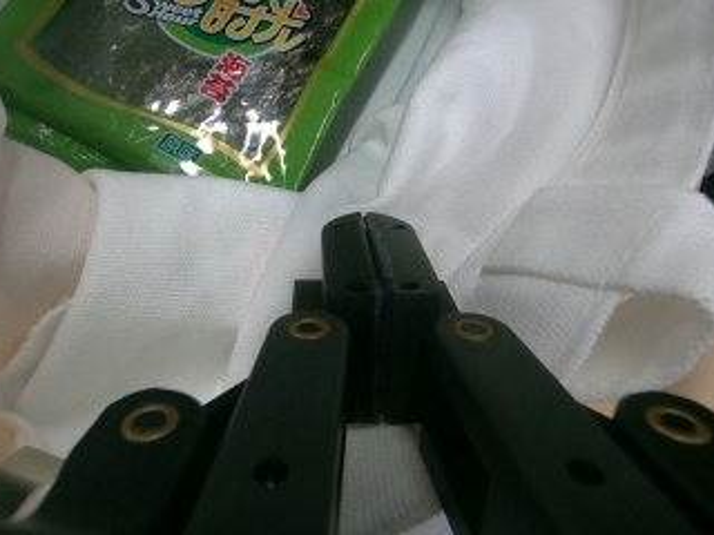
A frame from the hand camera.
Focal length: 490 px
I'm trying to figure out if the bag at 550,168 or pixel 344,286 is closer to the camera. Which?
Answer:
pixel 344,286
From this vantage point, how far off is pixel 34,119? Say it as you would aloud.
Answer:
fourteen centimetres
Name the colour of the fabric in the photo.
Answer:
White
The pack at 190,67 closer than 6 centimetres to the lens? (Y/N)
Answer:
N
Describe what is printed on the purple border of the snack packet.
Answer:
The packet's border is green, not purple.
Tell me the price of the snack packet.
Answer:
I can't tell the packet's price from the photo.
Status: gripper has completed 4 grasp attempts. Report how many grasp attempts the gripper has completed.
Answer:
4 grasp attempts
